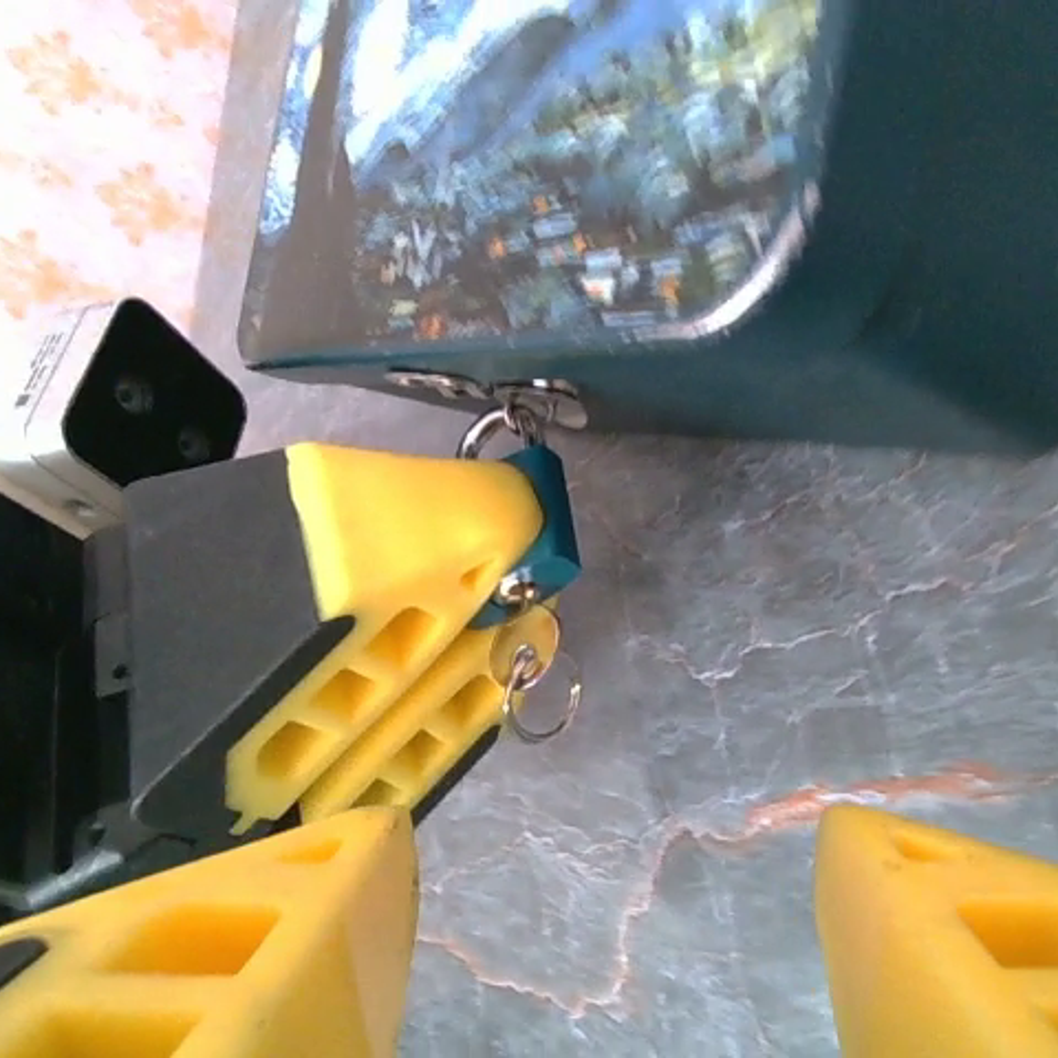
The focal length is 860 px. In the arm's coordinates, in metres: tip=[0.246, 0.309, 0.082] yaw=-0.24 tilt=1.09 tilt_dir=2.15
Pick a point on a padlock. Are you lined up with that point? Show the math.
Padlock: pixel (556, 534)
Going straight down, the gripper lands at: (979, 799)
Gap right in the image ≈ -0.041 m
Gap up in the image ≈ 0.042 m
Image right, in the arm's axes = (cos(yaw), sin(yaw)) = (cos(-0.24), sin(-0.24)) = (0.971, -0.238)
Image up, in the arm's axes = (-sin(yaw), cos(yaw)) = (0.238, 0.971)
Move = gap right × image right + gap up × image up = -0.041 × (0.971, -0.238) + 0.042 × (0.238, 0.971) = (-0.030, 0.051) m
Target = tip + move = (0.246, 0.309) + (-0.030, 0.051) = (0.216, 0.360) m
Length of the move = √((-0.030)² + 0.051²) = 0.059 m
Lined up (within 0.02 m)? 0.059 ≥ 0.02, so no
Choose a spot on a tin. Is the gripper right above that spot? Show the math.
Tin: pixel (959, 331)
Going straight down, the gripper lands at: (979, 799)
Gap right in the image ≈ 0.028 m, ignoring height (the point only appears left of the landing spot because of the viewpoint)
Gap up in the image ≈ 0.056 m
Image right, in the arm's axes = (cos(yaw), sin(yaw)) = (cos(-0.24), sin(-0.24)) = (0.971, -0.238)
Image up, in the arm's axes = (-sin(yaw), cos(yaw)) = (0.238, 0.971)
Move = gap right × image right + gap up × image up = 0.028 × (0.971, -0.238) + 0.056 × (0.238, 0.971) = (0.041, 0.048) m
Target = tip + move = (0.246, 0.309) + (0.041, 0.048) = (0.287, 0.357) m
Length of the move = √(0.041² + 0.048²) = 0.063 m
Lined up (within 0.02 m)? 0.063 ≥ 0.02, so no
